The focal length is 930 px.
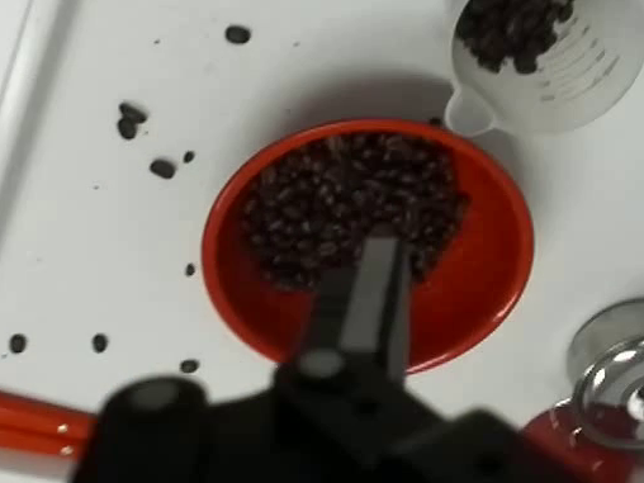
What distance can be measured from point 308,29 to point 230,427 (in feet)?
1.175

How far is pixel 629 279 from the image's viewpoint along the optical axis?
54.6 centimetres

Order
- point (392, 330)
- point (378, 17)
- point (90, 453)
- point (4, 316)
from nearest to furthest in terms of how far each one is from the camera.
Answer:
point (90, 453), point (392, 330), point (378, 17), point (4, 316)

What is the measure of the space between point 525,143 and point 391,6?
0.351ft

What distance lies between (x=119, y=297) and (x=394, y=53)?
0.681ft

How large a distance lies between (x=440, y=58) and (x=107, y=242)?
0.202m

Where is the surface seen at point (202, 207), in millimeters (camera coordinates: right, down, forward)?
(-61, -19, 508)

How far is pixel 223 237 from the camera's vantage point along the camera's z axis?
475 millimetres

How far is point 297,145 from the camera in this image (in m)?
0.425

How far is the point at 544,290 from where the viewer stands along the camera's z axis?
1.791 feet

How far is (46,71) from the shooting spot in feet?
1.509

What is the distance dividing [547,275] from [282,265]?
0.518 ft

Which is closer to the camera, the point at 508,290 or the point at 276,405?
the point at 276,405

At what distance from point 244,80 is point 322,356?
1.187 ft

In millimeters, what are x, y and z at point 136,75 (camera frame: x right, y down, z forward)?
(-87, -80, 462)

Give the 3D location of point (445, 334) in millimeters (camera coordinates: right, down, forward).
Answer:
(68, 51, 511)

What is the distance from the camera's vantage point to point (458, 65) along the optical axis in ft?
1.362

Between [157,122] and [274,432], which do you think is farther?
[157,122]

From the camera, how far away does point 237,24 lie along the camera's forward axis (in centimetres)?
44.7

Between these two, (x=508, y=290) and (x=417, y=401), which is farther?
(x=508, y=290)

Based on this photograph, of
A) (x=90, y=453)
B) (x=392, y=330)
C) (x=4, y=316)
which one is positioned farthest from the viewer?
(x=4, y=316)

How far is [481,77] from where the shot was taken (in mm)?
425

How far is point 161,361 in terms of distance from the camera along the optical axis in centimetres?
57.1
